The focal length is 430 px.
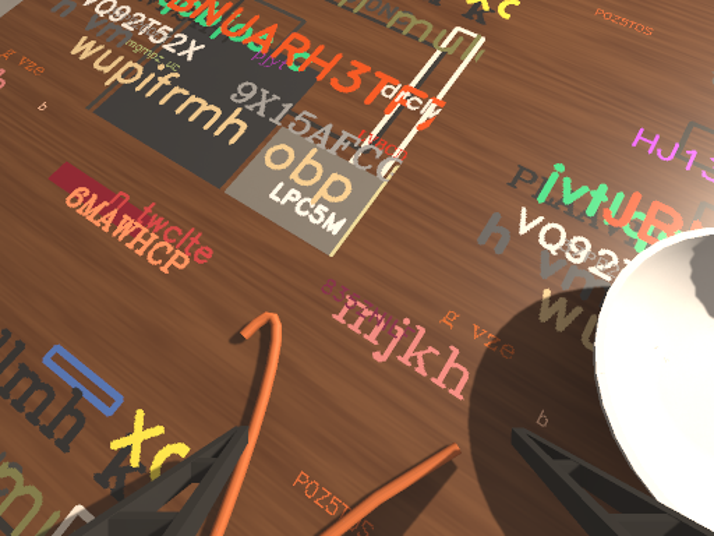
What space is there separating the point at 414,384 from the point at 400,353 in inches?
0.53

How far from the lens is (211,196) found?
207 mm

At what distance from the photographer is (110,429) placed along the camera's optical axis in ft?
0.551

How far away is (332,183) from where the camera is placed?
8.19 inches

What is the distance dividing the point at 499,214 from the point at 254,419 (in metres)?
0.139

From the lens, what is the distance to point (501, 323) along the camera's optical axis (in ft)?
0.588

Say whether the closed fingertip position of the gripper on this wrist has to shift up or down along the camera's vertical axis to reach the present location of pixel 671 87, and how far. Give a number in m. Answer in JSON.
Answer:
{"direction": "up", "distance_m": 0.153}

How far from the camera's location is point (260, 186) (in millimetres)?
209

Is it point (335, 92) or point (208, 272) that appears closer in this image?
point (208, 272)

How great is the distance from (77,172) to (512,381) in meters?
0.229

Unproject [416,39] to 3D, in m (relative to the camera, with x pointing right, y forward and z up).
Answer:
(0.034, 0.243, 0.130)

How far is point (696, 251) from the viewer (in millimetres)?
166

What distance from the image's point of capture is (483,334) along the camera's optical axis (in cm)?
17.8

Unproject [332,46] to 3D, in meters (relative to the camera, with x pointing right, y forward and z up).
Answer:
(-0.014, 0.243, 0.126)

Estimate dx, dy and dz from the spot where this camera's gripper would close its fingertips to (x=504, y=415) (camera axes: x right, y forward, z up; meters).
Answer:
(0.049, 0.019, 0.000)

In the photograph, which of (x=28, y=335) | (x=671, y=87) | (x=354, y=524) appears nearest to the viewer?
(x=354, y=524)

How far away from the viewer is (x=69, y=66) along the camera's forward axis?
0.798ft

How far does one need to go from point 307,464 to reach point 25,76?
0.262 meters

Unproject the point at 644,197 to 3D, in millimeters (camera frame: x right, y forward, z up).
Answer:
(135, 200, 33)

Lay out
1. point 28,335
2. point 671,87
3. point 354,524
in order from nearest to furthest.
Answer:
point 354,524 → point 28,335 → point 671,87

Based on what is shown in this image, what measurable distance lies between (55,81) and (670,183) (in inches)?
12.88

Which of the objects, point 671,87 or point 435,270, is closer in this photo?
point 435,270

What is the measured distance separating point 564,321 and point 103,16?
1.012 ft

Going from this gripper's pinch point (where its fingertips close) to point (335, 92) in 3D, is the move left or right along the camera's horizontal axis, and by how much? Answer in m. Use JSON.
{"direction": "left", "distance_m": 0.020}

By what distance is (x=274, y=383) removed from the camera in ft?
0.566

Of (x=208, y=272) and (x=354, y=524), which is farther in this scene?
(x=208, y=272)

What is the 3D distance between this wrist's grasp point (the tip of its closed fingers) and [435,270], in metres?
0.076
